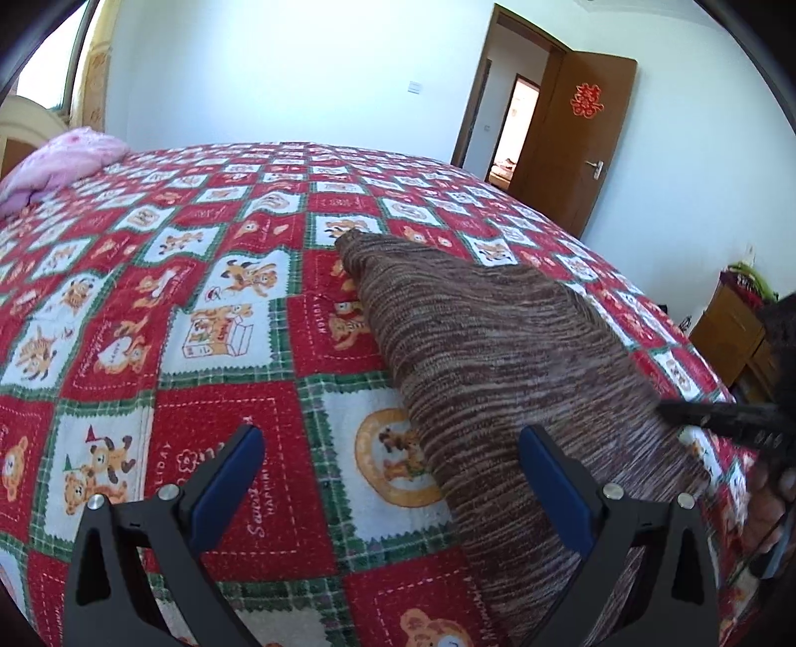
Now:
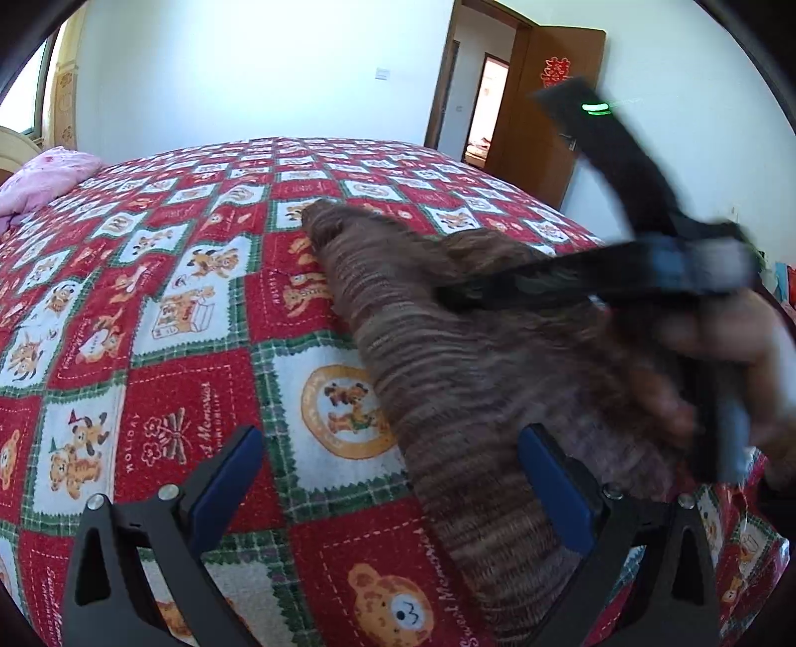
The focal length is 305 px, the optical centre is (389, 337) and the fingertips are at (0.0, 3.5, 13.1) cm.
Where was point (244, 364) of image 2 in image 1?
[290, 399]
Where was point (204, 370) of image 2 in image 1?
[245, 401]
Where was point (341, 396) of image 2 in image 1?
[395, 442]
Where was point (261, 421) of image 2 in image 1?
[312, 464]
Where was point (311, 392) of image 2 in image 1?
[366, 439]
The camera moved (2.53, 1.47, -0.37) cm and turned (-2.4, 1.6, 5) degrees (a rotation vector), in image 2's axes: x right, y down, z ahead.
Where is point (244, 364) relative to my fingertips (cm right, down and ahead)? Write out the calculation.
In image 1: (290, 399)
Lens distortion: too large to triangulate
Estimated depth ≈ 14.3 cm
Right of the camera ≈ -7.4 cm
Down from the camera ≈ 1.4 cm
Offset = (right, down, depth) - fingertips = (-7.4, 1.4, 14.3) - (0.0, 3.5, 13.1) = (-7.4, -2.1, 1.2) cm
Between the fingers? no
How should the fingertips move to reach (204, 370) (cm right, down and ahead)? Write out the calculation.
In image 1: (245, 401)
Lens distortion: too large to triangulate
Estimated depth ≈ 13.5 cm
Right of the camera ≈ -9.5 cm
Down from the camera ≈ 1.7 cm
Offset = (right, down, depth) - fingertips = (-9.5, 1.7, 13.5) - (0.0, 3.5, 13.1) = (-9.5, -1.8, 0.4) cm
Between the fingers? no
